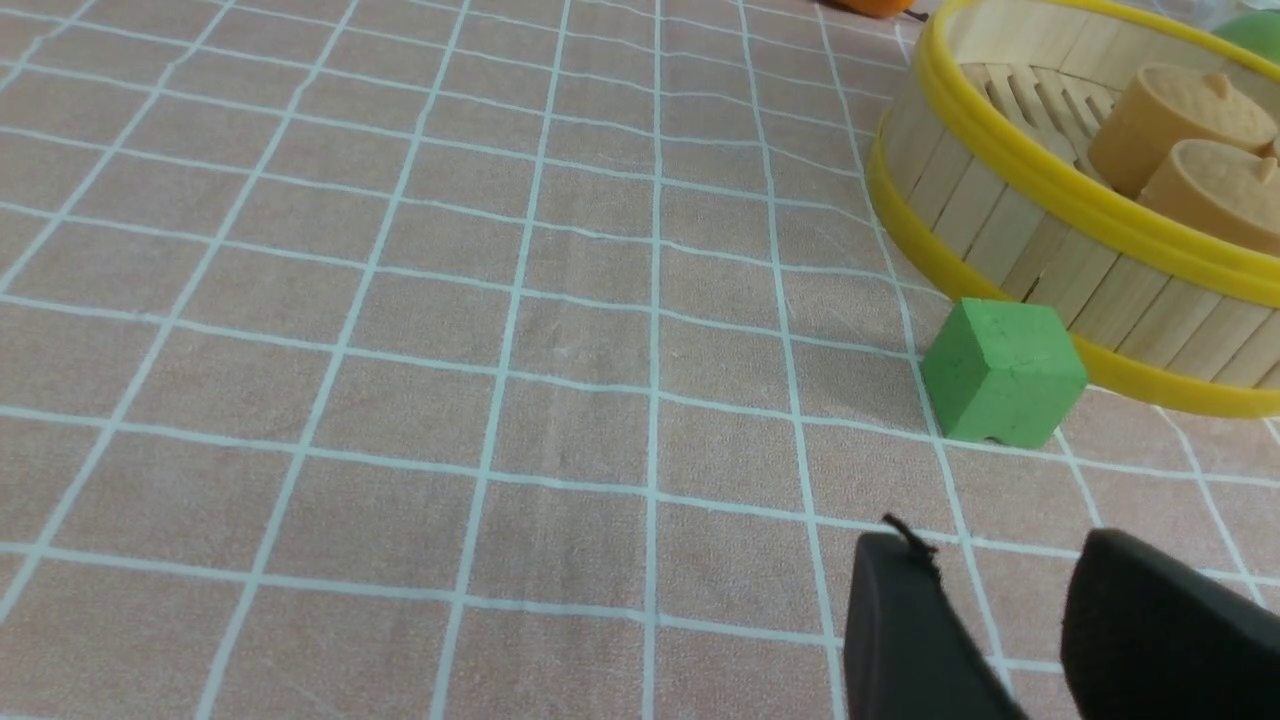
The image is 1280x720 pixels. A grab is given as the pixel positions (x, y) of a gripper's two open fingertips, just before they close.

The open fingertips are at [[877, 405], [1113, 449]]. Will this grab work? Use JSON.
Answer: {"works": true}

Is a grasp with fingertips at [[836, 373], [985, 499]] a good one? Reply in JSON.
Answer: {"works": false, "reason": "misses"}

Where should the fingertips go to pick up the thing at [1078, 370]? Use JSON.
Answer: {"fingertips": [[894, 339], [1081, 454]]}

